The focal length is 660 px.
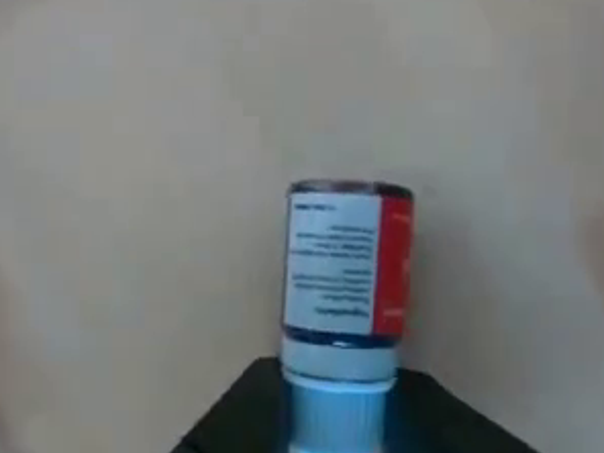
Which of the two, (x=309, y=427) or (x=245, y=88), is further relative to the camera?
(x=245, y=88)

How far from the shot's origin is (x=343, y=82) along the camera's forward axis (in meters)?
0.115

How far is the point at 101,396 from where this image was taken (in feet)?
0.367

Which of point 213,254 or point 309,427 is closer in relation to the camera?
point 309,427

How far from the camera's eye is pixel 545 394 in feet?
0.349

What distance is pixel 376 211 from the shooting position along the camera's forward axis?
90 mm

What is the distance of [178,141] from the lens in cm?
11.6

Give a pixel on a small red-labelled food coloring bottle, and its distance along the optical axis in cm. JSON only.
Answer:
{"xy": [341, 292], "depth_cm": 9.0}

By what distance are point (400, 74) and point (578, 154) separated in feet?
0.105

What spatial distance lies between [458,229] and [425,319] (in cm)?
1.6

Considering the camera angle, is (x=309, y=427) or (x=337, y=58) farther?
(x=337, y=58)

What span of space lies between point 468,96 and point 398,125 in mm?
12

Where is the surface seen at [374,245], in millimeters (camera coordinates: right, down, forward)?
(10, 3, 90)

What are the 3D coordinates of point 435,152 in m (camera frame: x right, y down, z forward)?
(0.022, -0.012, 0.112)

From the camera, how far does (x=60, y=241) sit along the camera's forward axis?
0.115 m

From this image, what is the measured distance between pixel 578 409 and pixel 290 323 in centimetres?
5.1

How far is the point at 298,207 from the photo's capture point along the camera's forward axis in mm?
92

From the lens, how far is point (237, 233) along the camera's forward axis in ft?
0.371
